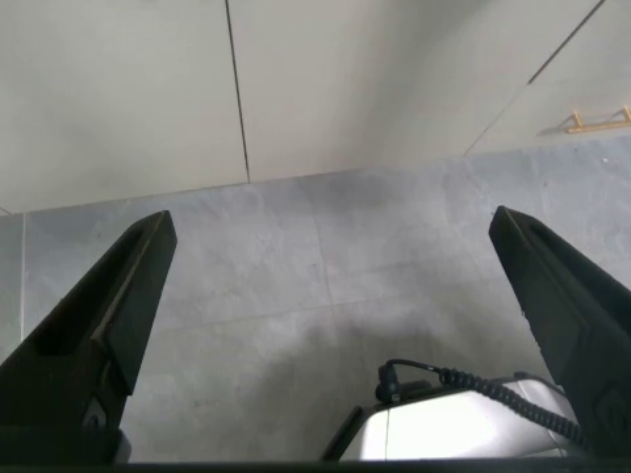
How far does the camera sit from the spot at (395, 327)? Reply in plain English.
Depth: 0.826 m.
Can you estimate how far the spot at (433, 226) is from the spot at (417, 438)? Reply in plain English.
Approximately 0.462 m.
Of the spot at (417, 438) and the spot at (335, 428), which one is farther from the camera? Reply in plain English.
Farther: the spot at (335, 428)
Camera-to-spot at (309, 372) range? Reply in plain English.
That's 0.785 m.
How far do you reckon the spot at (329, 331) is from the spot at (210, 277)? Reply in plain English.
About 0.246 m.
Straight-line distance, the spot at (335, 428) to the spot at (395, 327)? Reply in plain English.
About 0.213 m apart.
